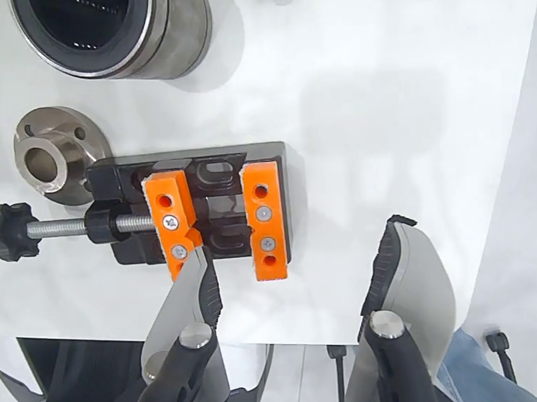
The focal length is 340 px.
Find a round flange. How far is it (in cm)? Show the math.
Position in the image: (56, 141)
Edges: (42, 193), (75, 111)
Size in the image = √((75 − 42)² + (193 − 111)²) = 88 px
Real size ≈ 4.9 cm
Depth = focal length × real size ÷ size in the image = 340 × 4.9 ÷ 88 = 18.9 cm
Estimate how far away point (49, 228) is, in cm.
18.6
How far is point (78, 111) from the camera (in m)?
0.189
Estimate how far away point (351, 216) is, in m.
0.205
